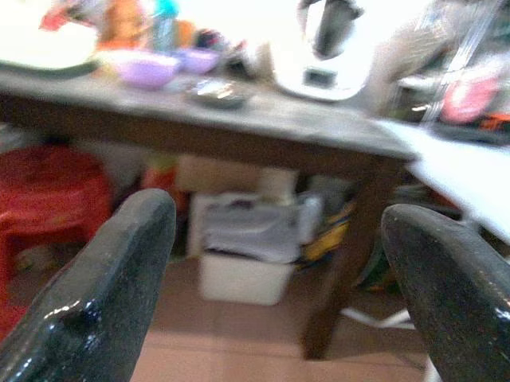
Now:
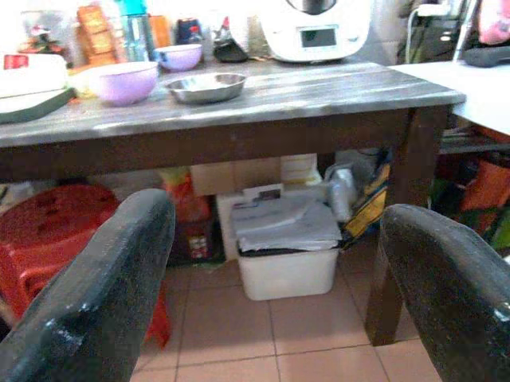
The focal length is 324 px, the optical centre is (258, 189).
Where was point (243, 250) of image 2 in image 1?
[207, 247]
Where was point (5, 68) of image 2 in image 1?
[40, 29]
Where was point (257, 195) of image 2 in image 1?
[232, 202]
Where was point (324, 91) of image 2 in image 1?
[312, 124]
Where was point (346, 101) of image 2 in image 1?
[326, 136]
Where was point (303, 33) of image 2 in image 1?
[307, 71]
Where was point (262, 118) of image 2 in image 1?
[257, 132]
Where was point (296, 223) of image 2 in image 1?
[262, 234]
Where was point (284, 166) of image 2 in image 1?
[262, 183]
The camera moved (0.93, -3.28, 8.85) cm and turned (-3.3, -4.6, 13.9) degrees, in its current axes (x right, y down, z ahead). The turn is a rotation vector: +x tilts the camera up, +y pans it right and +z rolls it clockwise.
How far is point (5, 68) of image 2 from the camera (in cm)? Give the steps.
In image 1: (40, 29)
Lens distortion: small
With the camera's turn undone = (40, 29) rotated by (3.3, 4.6, -13.9) degrees = (38, 68)
Shift in x = 38 - 5 = 33 px
Pixels from centre = 38 - 258 = -220 px
Depth = (focal length * move right - pixels from centre * move ahead) / shift = (324 * 0.93 - (-220) * 8.85) / 33 = (301.32 - (-1947)) / 33 = 2248.32 / 33 = 68.1 cm
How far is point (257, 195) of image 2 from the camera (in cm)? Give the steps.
In image 1: (232, 202)
Lens distortion: small
With the camera's turn undone = (232, 202) rotated by (3.3, 4.6, -13.9) degrees = (259, 186)
Shift in y = 186 - 195 = -9 px, too small to triangulate
Estimated depth ~ 108.7 cm
